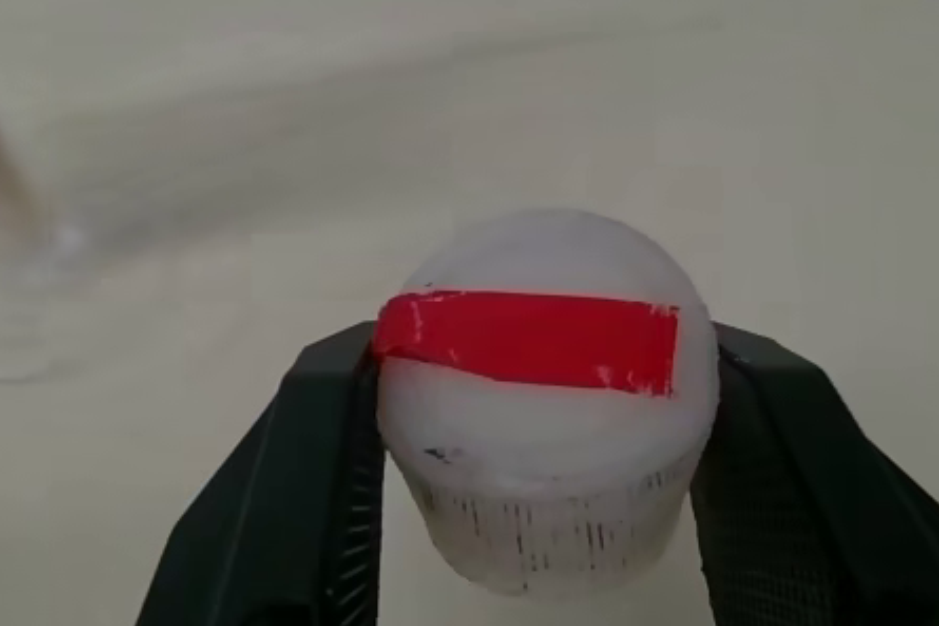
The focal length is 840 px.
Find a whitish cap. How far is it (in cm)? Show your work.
Position in the image: (551, 490)
Edges: (378, 412), (719, 393)
Size in pixels = √((719 − 378)² + (412 − 393)²) = 342 px
Physical size ≈ 3.1 cm
Distance = focal length × physical size ÷ size in pixels = 840 × 3.1 ÷ 342 = 7.6 cm
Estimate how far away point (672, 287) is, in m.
0.078
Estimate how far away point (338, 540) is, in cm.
6.1
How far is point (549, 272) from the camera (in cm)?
8.0
